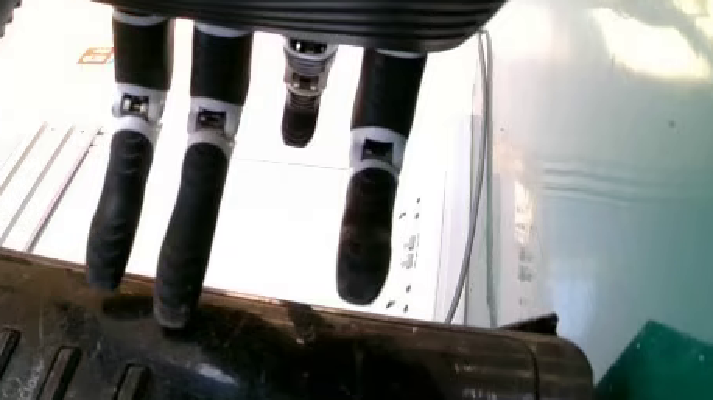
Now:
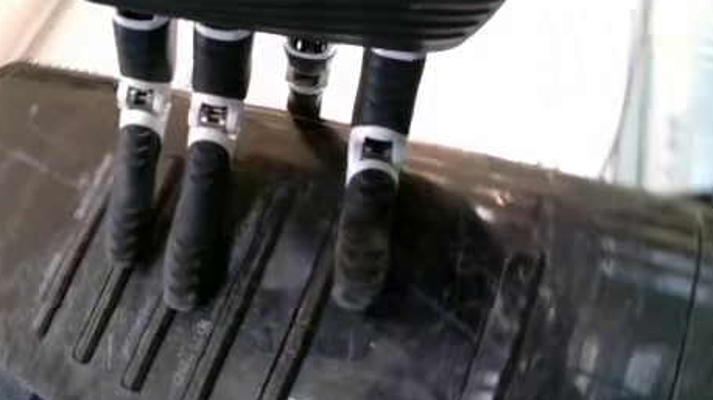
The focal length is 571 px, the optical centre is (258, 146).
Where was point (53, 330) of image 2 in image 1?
out of view
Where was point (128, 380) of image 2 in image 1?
out of view
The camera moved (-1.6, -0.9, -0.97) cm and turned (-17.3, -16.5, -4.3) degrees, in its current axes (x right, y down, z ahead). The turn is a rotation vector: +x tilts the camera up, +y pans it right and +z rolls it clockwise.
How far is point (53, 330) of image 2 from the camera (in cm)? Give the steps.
Same point in image 1: out of view, so can't triangulate
Depth by eye ~ 15.6 cm
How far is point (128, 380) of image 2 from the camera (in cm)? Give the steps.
Same point in image 1: out of view, so can't triangulate
Depth by eye ~ 14.2 cm
